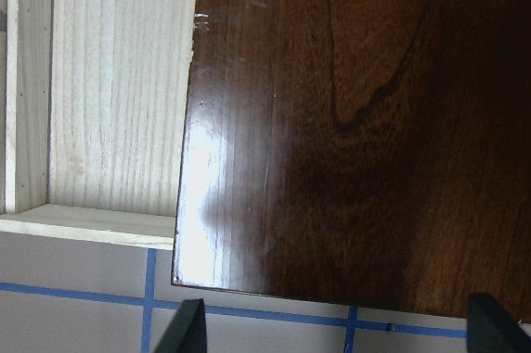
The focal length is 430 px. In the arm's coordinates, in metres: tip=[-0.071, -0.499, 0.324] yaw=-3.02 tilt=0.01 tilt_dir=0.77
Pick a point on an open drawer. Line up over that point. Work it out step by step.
Open drawer: pixel (121, 77)
Spot straight below the gripper: (320, 221)
Offset right in the image ≈ -0.179 m
Offset up in the image ≈ 0.101 m
Image right, in the arm's axes = (cos(yaw), sin(yaw)) = (cos(-3.02), sin(-3.02)) = (-0.993, -0.121)
Image up, in the arm's axes = (-sin(yaw), cos(yaw)) = (0.121, -0.993)
Move = offset right * image right + offset up * image up = -0.179 * (-0.993, -0.121) + 0.101 * (0.121, -0.993) = (0.190, -0.079) m
New position = tip + move = (-0.071, -0.499) + (0.190, -0.079) = (0.119, -0.578) m
Length of the move = sqrt(0.190^2 + (-0.079)^2) = 0.206 m
Lined up to begin with (within 0.02 m)? 0.206 >= 0.02, so no
